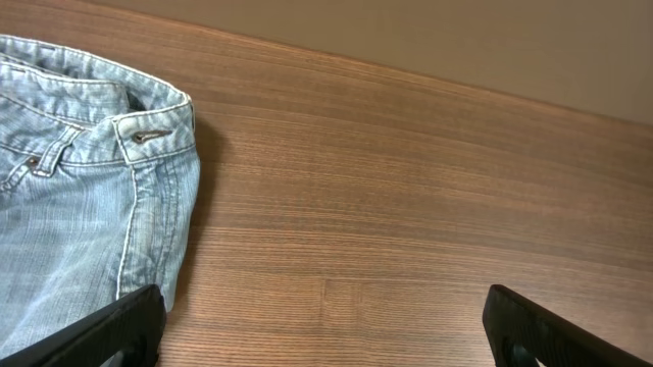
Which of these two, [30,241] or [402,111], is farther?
[402,111]

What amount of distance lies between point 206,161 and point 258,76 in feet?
0.403

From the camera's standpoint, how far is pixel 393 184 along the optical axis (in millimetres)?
374

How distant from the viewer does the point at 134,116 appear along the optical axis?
0.850ft

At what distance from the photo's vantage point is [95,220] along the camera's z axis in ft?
0.890

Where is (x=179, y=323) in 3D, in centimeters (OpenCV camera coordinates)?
(-12.5, 11.7, 27.7)

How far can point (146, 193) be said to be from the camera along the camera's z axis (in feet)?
0.914

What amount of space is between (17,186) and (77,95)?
8.4cm

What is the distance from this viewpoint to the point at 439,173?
0.394m

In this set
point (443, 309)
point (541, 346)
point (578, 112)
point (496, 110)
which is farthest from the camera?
point (578, 112)

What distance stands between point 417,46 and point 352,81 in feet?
0.295

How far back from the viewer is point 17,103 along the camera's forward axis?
262 millimetres

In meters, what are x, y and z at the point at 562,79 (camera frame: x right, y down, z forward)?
(0.318, -0.143, 0.442)

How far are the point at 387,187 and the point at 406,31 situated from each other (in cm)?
18.5

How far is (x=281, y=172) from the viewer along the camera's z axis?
1.147ft

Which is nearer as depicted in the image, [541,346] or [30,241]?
[541,346]

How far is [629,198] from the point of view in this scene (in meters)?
0.449

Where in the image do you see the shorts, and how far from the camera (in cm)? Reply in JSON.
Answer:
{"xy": [71, 194], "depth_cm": 27.1}

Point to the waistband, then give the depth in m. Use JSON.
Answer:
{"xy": [153, 128], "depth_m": 0.267}
